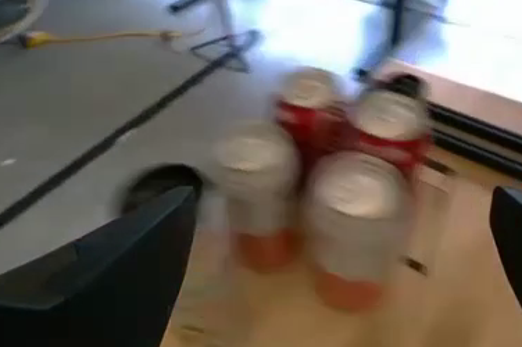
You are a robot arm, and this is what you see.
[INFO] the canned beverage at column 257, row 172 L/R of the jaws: left
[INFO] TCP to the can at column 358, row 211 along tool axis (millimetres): 152
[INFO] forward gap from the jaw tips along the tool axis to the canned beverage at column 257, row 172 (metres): 0.19
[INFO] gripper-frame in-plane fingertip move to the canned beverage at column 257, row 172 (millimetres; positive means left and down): [39, 84]
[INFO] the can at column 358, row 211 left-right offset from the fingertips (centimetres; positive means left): -3
